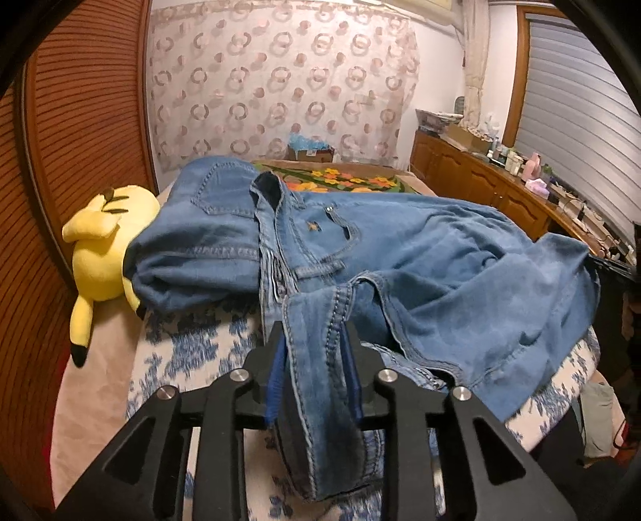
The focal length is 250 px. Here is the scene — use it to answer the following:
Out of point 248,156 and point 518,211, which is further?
point 248,156

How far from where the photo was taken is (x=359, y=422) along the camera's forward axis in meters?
0.07

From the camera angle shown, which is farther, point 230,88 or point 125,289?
point 230,88

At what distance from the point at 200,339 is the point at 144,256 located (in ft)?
0.28

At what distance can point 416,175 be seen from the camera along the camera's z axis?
6.495ft

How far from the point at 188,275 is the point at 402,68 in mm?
2223

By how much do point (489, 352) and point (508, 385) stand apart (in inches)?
1.52

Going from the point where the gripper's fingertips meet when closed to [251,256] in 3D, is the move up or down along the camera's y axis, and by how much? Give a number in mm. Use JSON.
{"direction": "up", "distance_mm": 47}

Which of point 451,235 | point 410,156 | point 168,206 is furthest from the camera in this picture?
point 410,156

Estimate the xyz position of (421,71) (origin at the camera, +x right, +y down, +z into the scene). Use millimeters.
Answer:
(916, -1685, 1448)

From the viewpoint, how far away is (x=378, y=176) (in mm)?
1289

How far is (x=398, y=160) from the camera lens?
78.79 inches

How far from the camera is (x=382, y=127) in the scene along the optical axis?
177.0 centimetres

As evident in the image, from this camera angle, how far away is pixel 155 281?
17.2 centimetres

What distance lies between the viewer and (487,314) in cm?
20.7

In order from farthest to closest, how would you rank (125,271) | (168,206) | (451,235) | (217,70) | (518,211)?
(217,70), (518,211), (451,235), (168,206), (125,271)

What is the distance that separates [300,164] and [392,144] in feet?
3.62

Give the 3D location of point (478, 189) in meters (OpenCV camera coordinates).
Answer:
(1.082, -0.530, 1.312)

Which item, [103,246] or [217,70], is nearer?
[103,246]

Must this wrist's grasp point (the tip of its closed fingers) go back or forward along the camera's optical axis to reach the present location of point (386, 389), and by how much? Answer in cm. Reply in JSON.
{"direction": "back", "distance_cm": 5.8}

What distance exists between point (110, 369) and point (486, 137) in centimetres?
228.4

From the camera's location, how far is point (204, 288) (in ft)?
0.62

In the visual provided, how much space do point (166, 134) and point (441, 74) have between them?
7.804 ft

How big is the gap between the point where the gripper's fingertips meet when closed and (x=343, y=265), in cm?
13.3

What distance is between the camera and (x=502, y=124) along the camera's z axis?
123.1cm

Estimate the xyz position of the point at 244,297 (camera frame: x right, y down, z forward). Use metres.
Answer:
(-0.066, 0.026, 0.232)

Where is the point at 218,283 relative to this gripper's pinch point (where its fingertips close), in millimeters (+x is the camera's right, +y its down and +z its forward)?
(-76, -24, 58)
